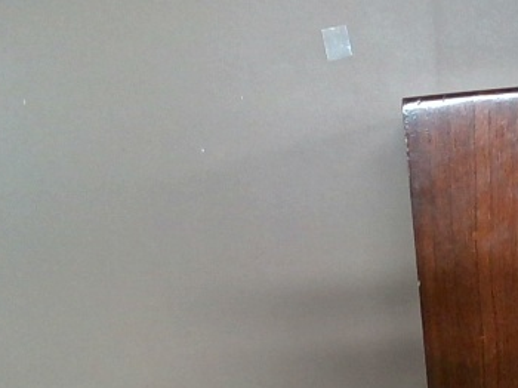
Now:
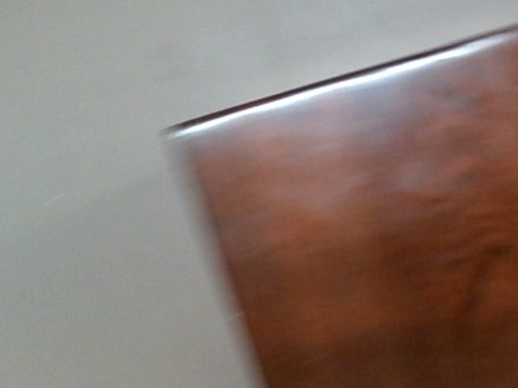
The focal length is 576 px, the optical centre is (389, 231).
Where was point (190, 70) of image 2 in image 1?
[357, 55]
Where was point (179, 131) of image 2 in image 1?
[407, 105]
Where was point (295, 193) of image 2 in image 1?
[500, 181]
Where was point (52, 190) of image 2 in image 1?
[204, 143]
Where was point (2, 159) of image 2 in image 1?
[164, 106]
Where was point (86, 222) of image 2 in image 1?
[228, 179]
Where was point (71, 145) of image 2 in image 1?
[231, 105]
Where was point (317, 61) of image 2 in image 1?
[477, 68]
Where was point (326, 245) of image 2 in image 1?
out of view
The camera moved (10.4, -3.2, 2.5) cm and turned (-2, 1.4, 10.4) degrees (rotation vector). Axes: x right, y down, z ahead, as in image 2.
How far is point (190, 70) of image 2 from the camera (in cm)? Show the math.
Match in image 1: (357, 55)
Lens distortion: small
Without the rotation = (357, 55) rotated by (2, -1.4, -10.4) degrees = (309, 43)
Parallax in x = 309 - 190 = 119 px
Pixels from centre = 309 - 389 = -80 px
Depth = (focal length × move right - pixels from centre × move ahead) / parallax = (576 × 10.4 - (-80) × 2.5) / 119 = (5990.4 - (-200)) / 119 = 6190.4 / 119 = 52.0 cm
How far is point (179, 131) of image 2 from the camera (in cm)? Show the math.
Match in image 1: (407, 105)
Lens distortion: small
Without the rotation = (407, 105) rotated by (2, -1.4, -10.4) degrees = (368, 84)
Parallax in x = 368 - 179 = 189 px
Pixels from centre = 368 - 389 = -21 px
Depth = (focal length × move right - pixels from centre × move ahead) / parallax = (576 × 10.4 - (-21) × 2.5) / 189 = (5990.4 - (-52.5)) / 189 = 6042.9 / 189 = 32.0 cm
